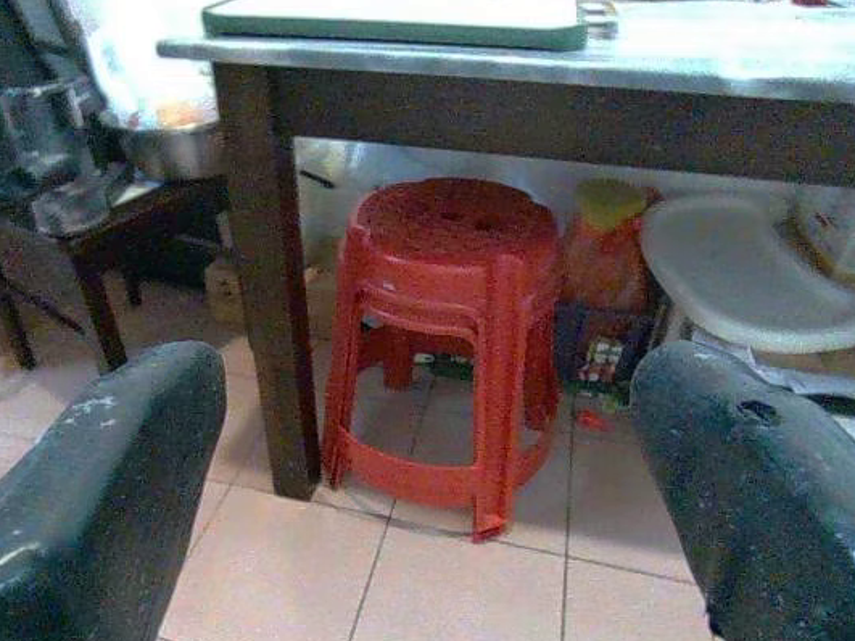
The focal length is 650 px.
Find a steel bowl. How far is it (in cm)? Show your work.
Pixel: (169, 152)
Edges: (159, 180), (163, 128)
Span in the image = sqrt((163 - 159)^2 + (180 - 128)^2) = 52 px
Real span: about 8.5 cm
Distance from the camera = focal length * real span / span in the image = 650 * 8.5 / 52 = 106.2 cm
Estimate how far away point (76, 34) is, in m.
1.09
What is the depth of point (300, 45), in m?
0.62
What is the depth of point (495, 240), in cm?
84.2
